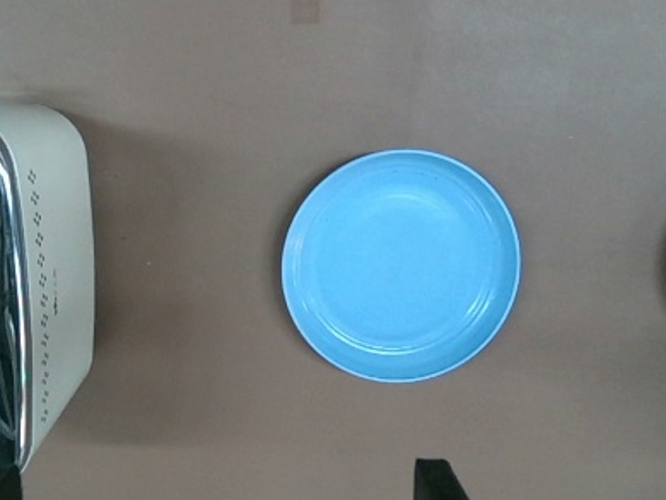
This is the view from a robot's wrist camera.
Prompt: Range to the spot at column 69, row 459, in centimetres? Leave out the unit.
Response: 58.3

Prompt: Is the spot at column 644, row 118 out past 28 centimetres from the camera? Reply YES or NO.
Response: YES

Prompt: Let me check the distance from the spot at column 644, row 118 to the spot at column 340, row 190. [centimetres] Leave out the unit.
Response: 26.3

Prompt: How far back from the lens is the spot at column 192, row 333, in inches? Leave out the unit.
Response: 22.5

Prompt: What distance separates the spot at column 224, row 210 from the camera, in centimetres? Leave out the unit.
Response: 55.3

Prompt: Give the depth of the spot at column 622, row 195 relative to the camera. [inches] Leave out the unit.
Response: 23.2

